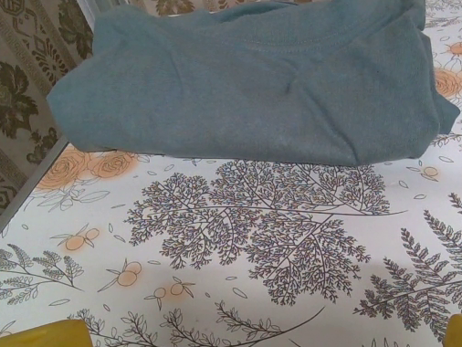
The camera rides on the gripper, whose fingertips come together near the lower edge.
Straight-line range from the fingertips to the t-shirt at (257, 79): 7 inches.
